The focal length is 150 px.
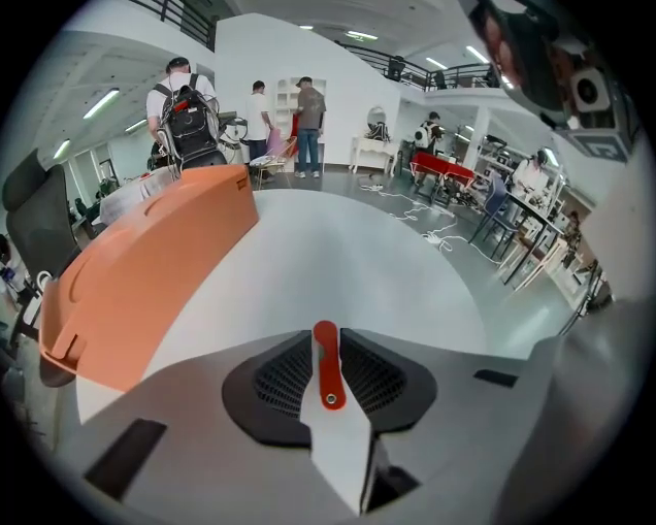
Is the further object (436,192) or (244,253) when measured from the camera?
(436,192)

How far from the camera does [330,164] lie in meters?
3.165

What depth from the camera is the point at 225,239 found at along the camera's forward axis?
0.499ft

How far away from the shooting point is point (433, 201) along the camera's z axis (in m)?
2.300

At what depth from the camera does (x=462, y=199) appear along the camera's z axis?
102.24 inches

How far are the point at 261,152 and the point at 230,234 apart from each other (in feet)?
8.120

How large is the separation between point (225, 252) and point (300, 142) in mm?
2741

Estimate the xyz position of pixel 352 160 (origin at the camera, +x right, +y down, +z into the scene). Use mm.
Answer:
(550, -2284, 3080)

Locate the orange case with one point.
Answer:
(142, 266)

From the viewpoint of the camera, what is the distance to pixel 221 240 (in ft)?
0.480

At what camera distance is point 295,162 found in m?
2.513

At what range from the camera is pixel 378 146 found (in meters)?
2.744

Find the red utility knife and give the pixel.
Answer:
(328, 365)

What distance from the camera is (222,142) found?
1.553 m

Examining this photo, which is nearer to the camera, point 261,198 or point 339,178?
point 261,198

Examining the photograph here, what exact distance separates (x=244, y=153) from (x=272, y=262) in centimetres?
281.7

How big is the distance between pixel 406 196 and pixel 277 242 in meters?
2.694

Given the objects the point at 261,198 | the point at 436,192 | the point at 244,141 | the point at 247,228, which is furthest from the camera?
the point at 436,192

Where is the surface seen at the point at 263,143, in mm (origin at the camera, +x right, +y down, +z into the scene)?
(-915, -1690, 1788)
